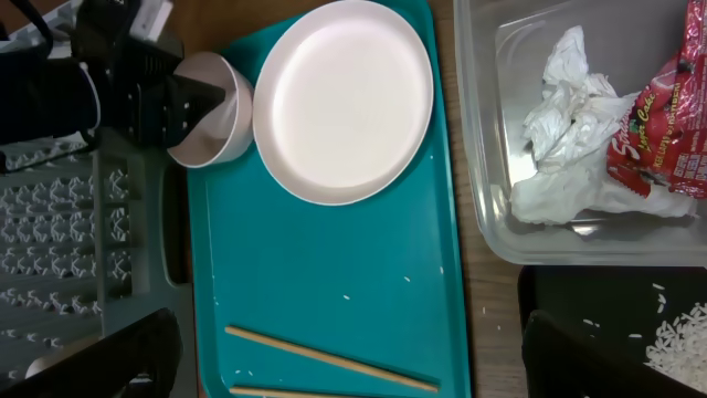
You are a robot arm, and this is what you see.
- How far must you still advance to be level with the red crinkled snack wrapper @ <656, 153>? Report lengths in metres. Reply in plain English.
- In the gripper's forward direction, the gap from the tips to the red crinkled snack wrapper @ <656, 153> measures 0.120 m.
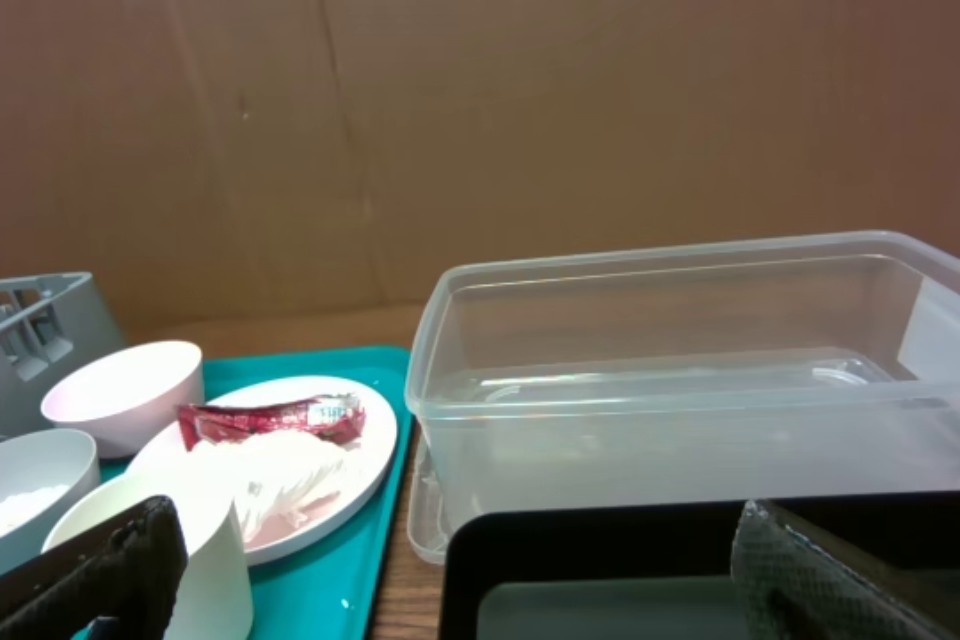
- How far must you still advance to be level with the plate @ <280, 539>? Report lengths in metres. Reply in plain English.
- In the gripper's forward direction, the gap from the tips to the plate @ <280, 539> measures 0.181 m.
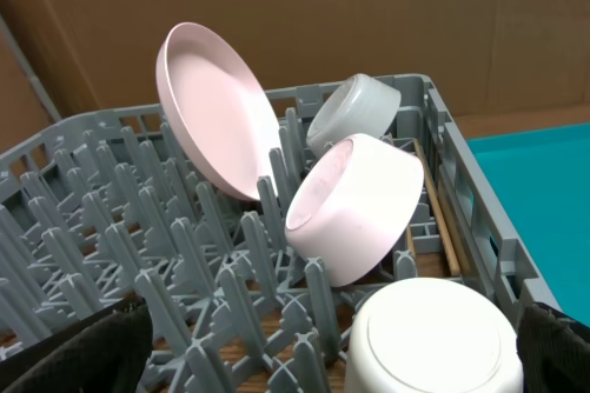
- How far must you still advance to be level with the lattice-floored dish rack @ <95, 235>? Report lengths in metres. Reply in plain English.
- In the gripper's forward direction, the gap from the tips to the lattice-floored dish rack @ <95, 235> measures 0.266 m.
